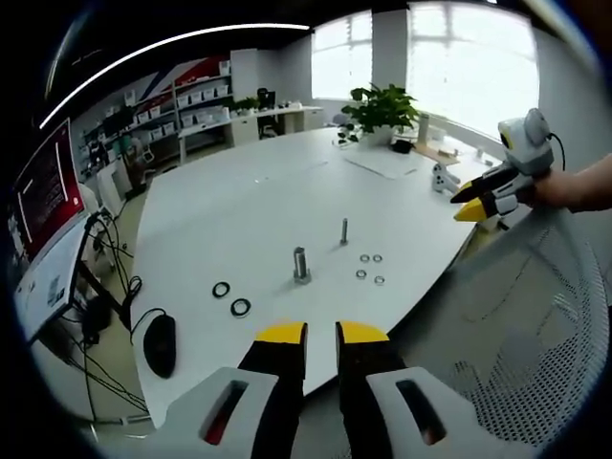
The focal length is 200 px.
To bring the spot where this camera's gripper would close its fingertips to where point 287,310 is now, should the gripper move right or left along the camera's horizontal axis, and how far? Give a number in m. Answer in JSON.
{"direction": "left", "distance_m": 0.047}

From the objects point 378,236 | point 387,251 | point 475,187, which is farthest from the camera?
point 378,236

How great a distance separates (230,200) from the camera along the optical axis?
559mm

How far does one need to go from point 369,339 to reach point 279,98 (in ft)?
19.130

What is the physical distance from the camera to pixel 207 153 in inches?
143.63

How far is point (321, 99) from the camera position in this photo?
355.9 centimetres

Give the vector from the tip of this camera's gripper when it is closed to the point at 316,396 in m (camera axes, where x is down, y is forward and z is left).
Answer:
(0.160, 0.075, 0.001)

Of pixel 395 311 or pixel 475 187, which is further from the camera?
pixel 395 311

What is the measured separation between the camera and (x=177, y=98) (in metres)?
3.079

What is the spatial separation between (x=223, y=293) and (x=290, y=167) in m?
0.551

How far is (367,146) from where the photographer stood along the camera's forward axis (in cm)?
96.9

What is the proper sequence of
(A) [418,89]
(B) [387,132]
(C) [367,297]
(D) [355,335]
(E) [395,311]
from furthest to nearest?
(A) [418,89], (B) [387,132], (C) [367,297], (E) [395,311], (D) [355,335]

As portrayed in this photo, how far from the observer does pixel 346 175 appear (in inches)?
26.57

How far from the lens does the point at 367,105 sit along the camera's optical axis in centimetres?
89.0

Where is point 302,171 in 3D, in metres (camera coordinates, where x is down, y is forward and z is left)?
(-0.220, 0.699, 0.058)

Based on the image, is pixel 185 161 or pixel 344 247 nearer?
pixel 344 247

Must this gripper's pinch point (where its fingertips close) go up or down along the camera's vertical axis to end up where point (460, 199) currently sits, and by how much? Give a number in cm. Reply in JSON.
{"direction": "up", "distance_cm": 10.2}

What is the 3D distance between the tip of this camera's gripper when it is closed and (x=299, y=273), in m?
0.204

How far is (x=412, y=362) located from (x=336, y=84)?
418.1cm

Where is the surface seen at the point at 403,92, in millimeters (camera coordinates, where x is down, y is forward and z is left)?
(-718, 782, -429)

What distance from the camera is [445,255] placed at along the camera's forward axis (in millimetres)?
377

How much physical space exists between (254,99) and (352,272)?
11.119ft

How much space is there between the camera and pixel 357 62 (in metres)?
2.523

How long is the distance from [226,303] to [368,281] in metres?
0.248

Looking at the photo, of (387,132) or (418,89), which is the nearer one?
(387,132)

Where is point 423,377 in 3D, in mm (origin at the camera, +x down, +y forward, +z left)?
(49, 50, -36)

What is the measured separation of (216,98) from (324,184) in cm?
500.5
